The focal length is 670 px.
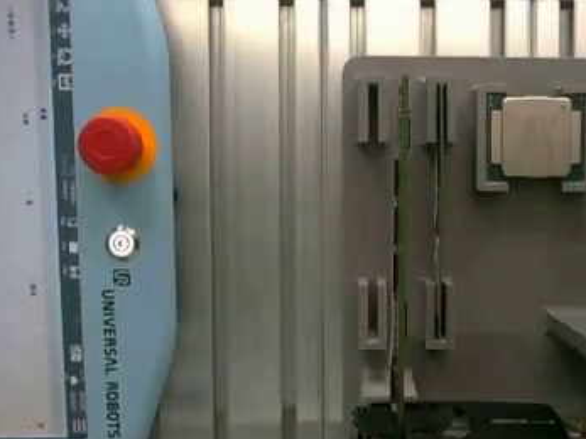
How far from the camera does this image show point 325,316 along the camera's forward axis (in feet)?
1.25

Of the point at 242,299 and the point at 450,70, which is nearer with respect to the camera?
the point at 450,70

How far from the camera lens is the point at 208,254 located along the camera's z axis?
15.28 inches

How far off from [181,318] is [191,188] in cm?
7.5

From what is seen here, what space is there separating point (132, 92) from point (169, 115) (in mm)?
21

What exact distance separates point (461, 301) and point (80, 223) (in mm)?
209

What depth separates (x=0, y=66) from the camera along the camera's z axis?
357mm

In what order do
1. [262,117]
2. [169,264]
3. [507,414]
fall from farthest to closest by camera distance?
[262,117] → [169,264] → [507,414]

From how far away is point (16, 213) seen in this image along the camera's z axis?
363mm

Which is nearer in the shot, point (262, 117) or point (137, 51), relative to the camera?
point (137, 51)

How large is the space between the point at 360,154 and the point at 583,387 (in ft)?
0.60

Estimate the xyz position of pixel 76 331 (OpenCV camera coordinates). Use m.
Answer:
(-0.113, 0.059, 0.365)

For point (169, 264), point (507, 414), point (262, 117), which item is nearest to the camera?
point (507, 414)

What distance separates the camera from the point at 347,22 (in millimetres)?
377

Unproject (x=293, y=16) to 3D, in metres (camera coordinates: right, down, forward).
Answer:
(0.001, -0.117, 0.384)

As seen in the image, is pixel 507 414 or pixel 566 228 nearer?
pixel 507 414

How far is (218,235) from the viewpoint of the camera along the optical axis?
0.39 metres

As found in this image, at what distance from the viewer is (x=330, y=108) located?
0.38 meters

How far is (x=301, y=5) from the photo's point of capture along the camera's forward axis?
37.9 cm

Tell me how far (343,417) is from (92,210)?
0.592 feet

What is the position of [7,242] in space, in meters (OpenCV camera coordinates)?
(-0.148, 0.012, 0.365)

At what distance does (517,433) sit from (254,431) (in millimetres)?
155

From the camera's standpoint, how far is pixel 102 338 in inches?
14.13
